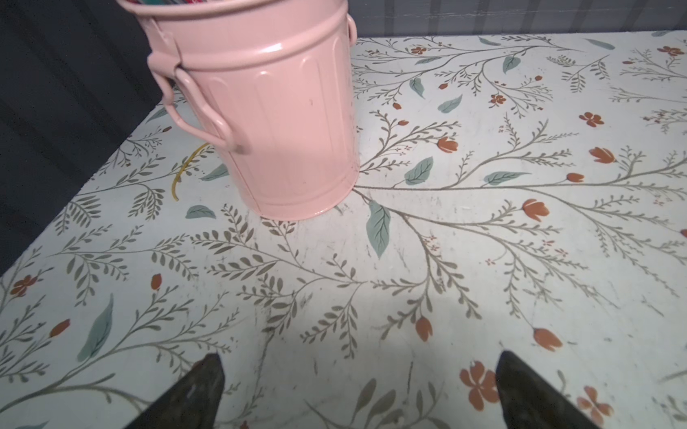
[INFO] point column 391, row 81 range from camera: 0.266 metres
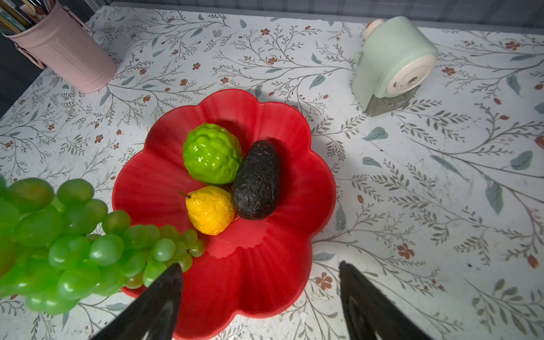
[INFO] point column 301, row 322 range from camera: 0.194 metres
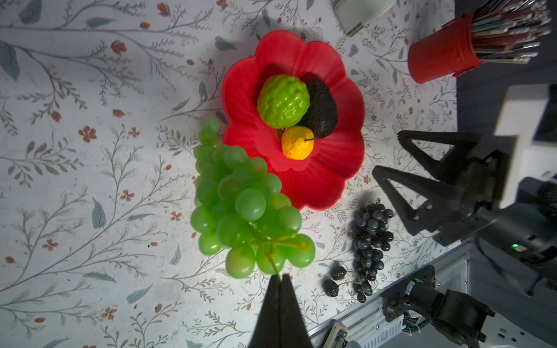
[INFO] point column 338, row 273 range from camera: 0.377 metres
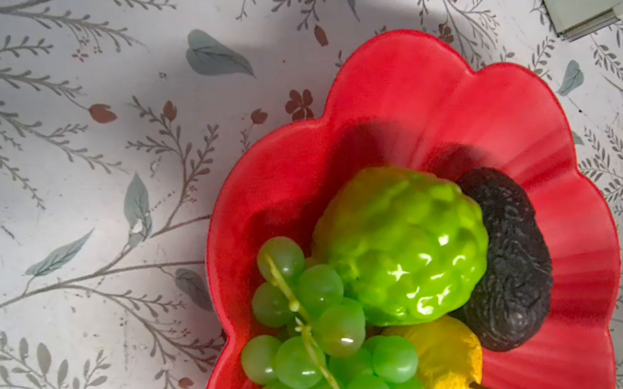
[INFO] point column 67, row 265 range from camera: 0.184 metres
